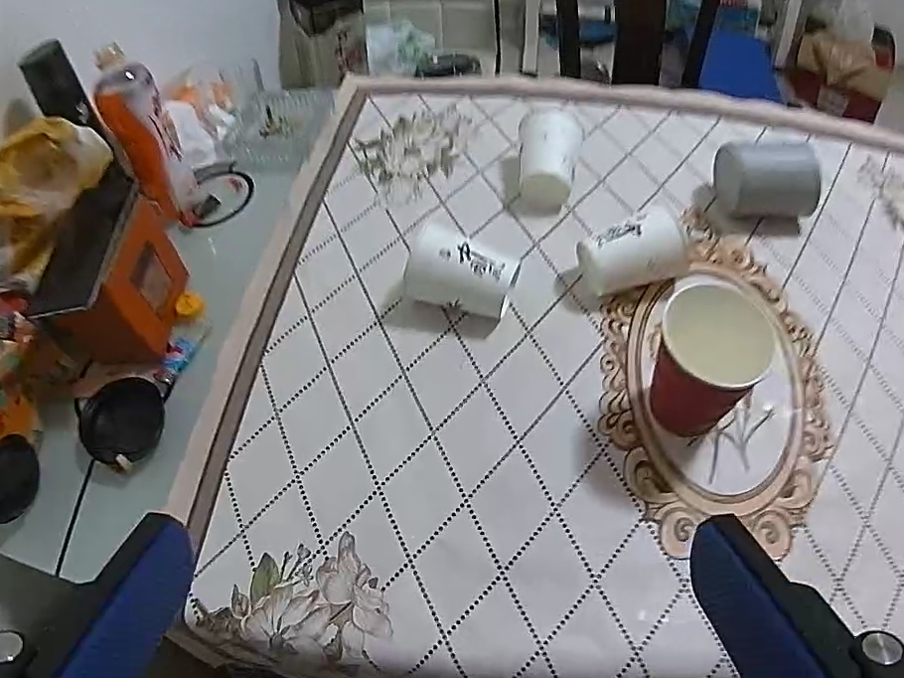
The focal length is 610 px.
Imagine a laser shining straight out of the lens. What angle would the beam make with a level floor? 55 deg.
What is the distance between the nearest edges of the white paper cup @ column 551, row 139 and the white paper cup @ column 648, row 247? 3.2 in.
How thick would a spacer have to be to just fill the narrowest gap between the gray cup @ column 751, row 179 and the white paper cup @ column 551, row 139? 5.7 in.
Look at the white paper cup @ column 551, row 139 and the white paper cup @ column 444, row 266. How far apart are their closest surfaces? 4.5 in.
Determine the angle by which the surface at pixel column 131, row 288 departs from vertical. 0 deg.
